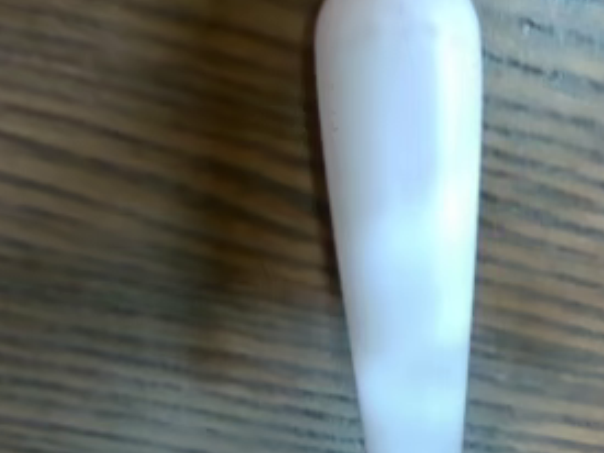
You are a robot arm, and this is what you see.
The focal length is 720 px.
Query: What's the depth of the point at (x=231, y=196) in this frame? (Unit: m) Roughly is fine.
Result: roughly 0.11m
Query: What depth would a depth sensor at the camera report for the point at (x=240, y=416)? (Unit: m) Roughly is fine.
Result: roughly 0.12m
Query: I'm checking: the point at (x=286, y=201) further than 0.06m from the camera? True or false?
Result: true
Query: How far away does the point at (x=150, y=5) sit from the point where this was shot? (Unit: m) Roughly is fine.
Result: roughly 0.10m
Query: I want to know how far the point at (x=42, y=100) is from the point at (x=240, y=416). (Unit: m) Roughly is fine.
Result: roughly 0.06m
